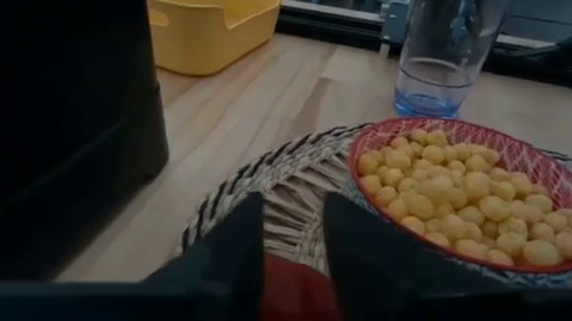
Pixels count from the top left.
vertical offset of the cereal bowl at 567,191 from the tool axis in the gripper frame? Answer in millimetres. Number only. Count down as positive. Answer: 35
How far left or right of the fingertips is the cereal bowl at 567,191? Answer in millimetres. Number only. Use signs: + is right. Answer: 148
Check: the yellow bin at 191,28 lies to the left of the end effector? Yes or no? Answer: Yes.
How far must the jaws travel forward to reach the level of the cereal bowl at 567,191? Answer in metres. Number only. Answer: 0.083
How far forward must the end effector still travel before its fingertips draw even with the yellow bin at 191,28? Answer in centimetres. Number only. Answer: 28.7
